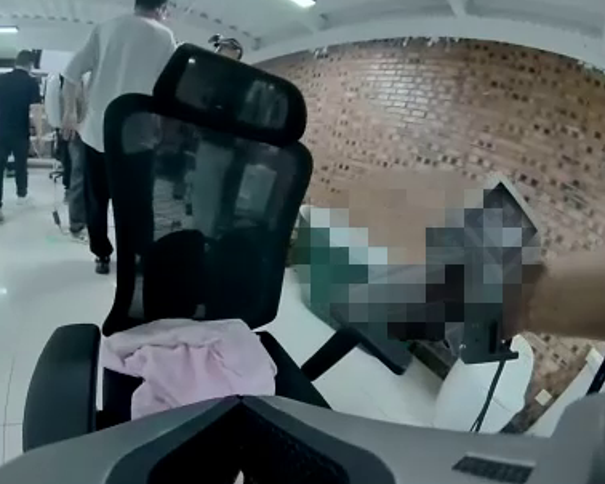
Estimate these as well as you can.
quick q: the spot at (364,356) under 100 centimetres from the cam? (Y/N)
N

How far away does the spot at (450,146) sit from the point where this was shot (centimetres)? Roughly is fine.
178 centimetres

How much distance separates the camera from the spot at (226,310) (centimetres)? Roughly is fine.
59 centimetres

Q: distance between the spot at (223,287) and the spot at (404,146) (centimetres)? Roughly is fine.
203 centimetres

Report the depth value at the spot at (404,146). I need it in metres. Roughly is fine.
2.03 metres

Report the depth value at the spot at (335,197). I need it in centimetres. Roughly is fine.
250 centimetres

